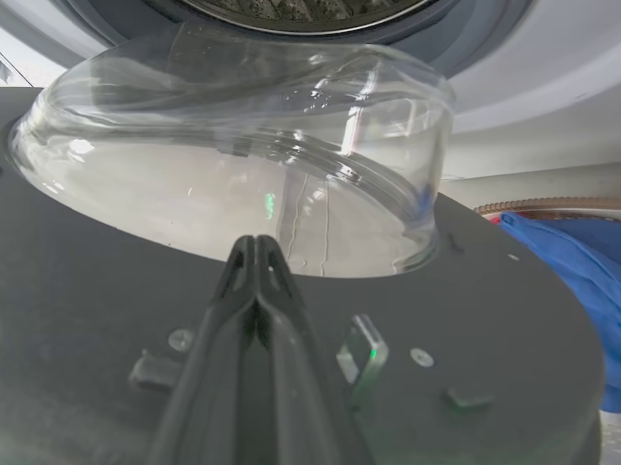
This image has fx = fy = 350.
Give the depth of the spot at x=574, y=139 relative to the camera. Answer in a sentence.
Measured from the camera, the spot at x=574, y=139 is 39.3 cm away.
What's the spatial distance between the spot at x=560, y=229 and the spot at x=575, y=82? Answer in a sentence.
The segment joining the spot at x=560, y=229 and the spot at x=575, y=82 has a length of 16.4 cm.
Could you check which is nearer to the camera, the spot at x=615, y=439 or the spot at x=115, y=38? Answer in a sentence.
In this photo, of the spot at x=615, y=439 and the spot at x=115, y=38, the one closer to the camera is the spot at x=115, y=38.
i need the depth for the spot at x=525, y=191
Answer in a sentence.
In this image, the depth of the spot at x=525, y=191 is roughly 58.3 cm.
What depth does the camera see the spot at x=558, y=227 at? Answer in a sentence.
In this image, the depth of the spot at x=558, y=227 is roughly 40.4 cm.
